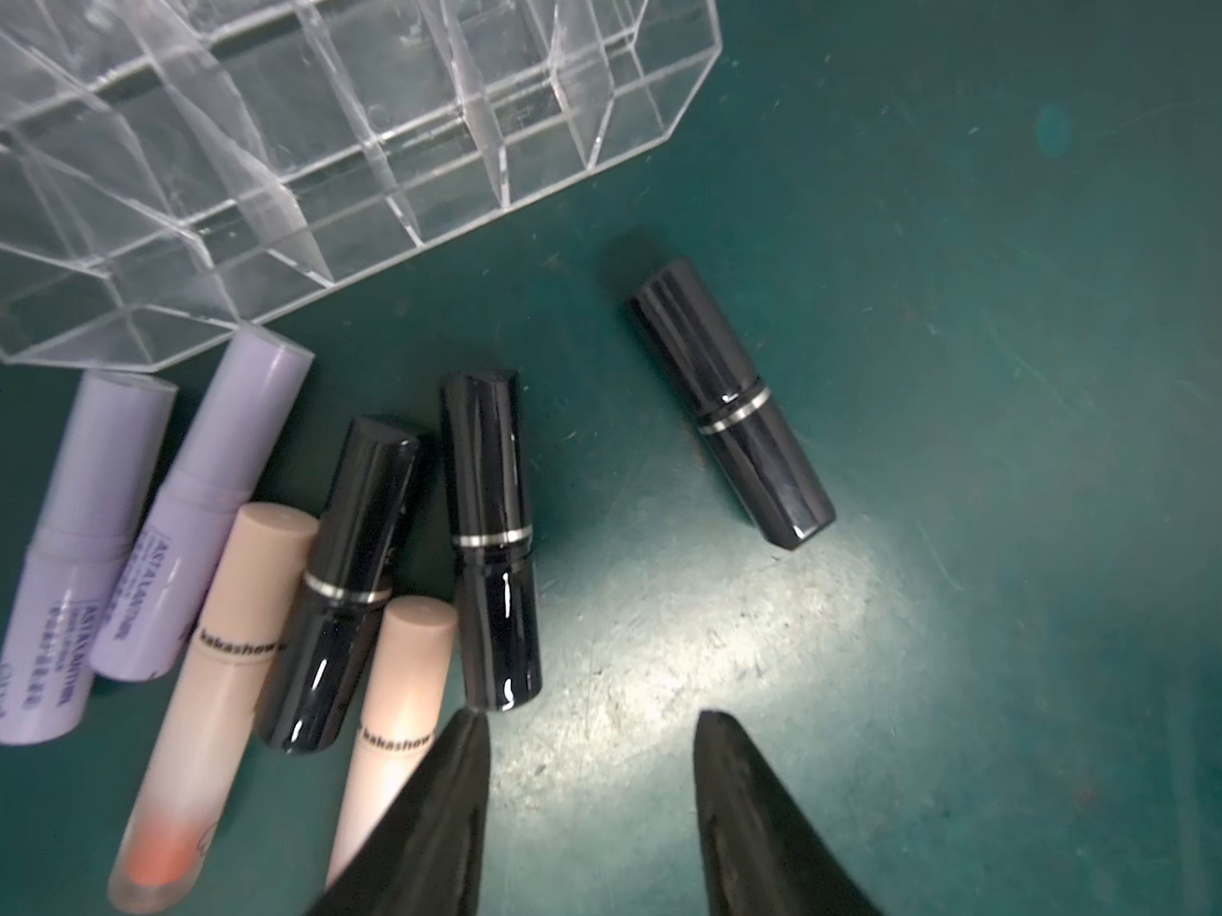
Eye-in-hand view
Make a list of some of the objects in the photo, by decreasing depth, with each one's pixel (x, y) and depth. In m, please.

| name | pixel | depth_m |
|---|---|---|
| black lipstick tube | [733, 410] | 0.129 |
| peach lip gloss tube | [401, 709] | 0.128 |
| black lipstick tube | [492, 528] | 0.126 |
| peach lip gloss tube | [202, 739] | 0.124 |
| black lipstick tube | [333, 625] | 0.123 |
| peach lip gloss tube | [160, 590] | 0.119 |

